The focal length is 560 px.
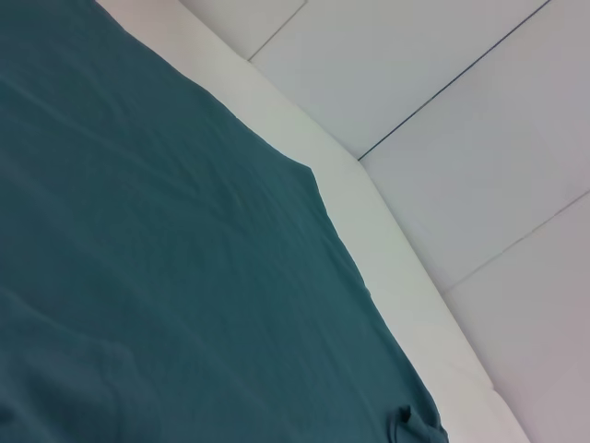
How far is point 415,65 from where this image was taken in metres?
1.106

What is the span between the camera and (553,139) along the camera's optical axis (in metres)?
1.009

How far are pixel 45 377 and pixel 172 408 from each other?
0.072 metres

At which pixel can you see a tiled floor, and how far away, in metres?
(461, 111), 1.139 metres

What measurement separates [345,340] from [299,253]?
0.102m

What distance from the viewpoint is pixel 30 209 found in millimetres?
296

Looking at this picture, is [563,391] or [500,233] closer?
[563,391]

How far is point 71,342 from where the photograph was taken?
25.5 cm

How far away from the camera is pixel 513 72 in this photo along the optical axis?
1.096 m

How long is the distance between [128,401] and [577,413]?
2.620ft

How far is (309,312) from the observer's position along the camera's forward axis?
0.497 metres

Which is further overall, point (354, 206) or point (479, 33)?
point (479, 33)

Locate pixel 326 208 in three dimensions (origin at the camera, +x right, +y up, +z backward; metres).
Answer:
(0.053, 0.024, -0.781)

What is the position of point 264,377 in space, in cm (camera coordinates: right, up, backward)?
(-1.6, -9.9, -36.7)

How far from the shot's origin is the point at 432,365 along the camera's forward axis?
2.284 ft

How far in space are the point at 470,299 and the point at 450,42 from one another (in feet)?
1.612

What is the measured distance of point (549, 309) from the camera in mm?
917

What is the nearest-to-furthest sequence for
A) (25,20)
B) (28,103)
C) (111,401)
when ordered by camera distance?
1. (111,401)
2. (28,103)
3. (25,20)
